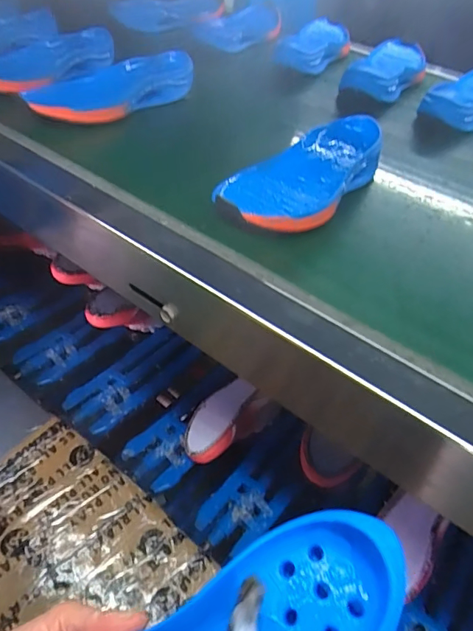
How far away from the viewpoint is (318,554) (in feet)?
0.821

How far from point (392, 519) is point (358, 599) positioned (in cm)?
44.4

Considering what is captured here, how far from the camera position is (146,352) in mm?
851

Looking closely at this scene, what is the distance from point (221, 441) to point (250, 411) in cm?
7.0

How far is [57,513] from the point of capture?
60.9cm

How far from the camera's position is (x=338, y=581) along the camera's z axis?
0.241 metres

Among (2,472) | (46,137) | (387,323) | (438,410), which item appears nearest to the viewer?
(438,410)

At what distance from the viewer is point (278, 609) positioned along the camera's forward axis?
0.779 ft

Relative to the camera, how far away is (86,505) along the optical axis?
24.28 inches

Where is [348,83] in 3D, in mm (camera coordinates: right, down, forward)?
(153, -318, 652)

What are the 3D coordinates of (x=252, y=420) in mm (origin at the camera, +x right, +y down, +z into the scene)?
(25, 164, 742)

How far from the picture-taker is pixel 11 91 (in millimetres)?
573

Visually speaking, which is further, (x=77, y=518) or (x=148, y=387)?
(x=148, y=387)

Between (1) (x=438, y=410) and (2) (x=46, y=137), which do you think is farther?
(2) (x=46, y=137)

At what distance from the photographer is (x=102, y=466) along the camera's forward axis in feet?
2.148

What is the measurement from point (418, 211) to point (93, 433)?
0.560 m

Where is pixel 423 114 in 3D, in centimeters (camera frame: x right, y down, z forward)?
(25.7, -27.7, 65.4)

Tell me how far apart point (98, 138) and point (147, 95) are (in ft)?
0.281

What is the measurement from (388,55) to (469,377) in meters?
0.624

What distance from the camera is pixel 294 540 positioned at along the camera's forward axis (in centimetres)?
25.1

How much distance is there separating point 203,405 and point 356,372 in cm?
45.5

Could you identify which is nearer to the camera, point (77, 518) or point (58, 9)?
point (77, 518)

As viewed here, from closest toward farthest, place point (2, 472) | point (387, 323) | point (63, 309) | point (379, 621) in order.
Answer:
point (379, 621) < point (387, 323) < point (2, 472) < point (63, 309)
